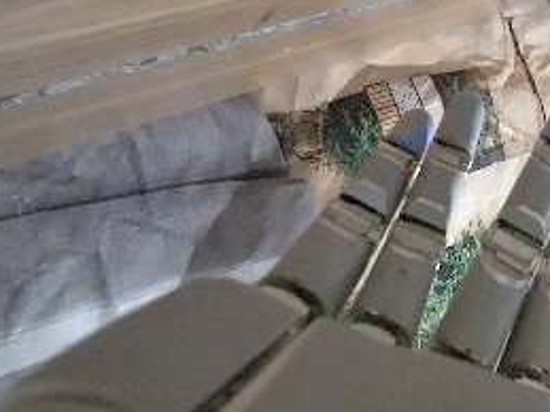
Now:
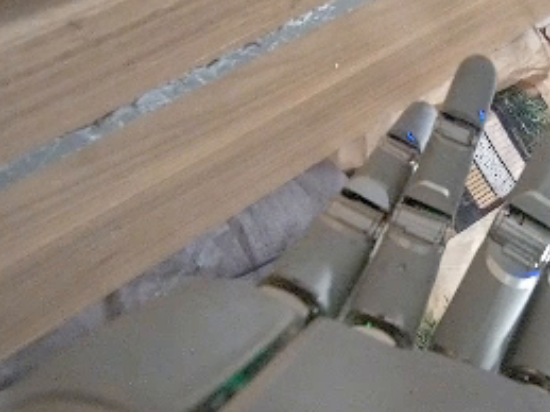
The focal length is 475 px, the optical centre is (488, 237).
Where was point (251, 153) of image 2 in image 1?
[166, 99]
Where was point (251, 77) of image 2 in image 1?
[188, 63]
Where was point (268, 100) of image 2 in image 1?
[201, 72]
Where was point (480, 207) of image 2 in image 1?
hidden
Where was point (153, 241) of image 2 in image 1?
[23, 153]
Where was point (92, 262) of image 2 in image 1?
out of view
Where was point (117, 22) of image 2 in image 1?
[46, 52]
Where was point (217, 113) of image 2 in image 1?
[138, 83]
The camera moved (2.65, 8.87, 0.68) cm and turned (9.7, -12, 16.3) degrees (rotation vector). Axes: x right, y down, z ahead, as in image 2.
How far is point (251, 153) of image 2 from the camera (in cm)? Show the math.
In image 1: (166, 99)
Lens distortion: small, but non-square pixels can throw off triangulation
Depth ≈ 37.8 cm
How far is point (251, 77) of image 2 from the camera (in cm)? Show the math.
In image 1: (188, 63)
Lens distortion: small, but non-square pixels can throw off triangulation
Depth ≈ 28.4 cm
